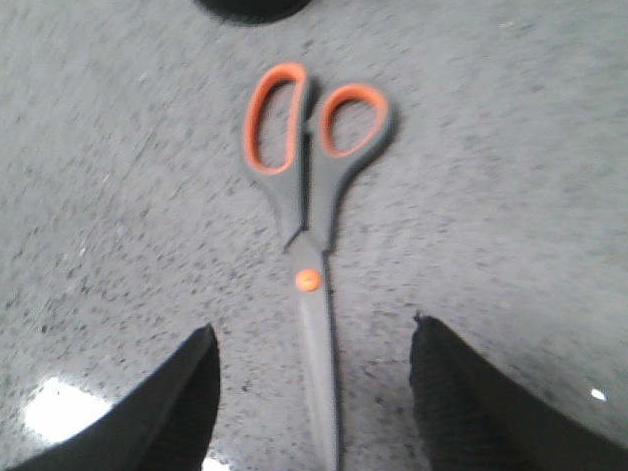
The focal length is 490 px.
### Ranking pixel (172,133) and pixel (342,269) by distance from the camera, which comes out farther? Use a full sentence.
Out of pixel (172,133) and pixel (342,269), the one further from the camera is pixel (172,133).

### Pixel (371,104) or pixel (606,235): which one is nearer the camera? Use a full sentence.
Measured from the camera, the closer of pixel (371,104) and pixel (606,235) is pixel (606,235).

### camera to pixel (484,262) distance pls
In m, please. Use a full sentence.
The camera is separated from pixel (484,262) by 0.222 m.

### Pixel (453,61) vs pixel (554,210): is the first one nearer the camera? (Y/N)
N

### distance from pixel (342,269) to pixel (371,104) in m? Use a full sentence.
The Euclidean distance from pixel (342,269) to pixel (371,104) measures 0.094 m.

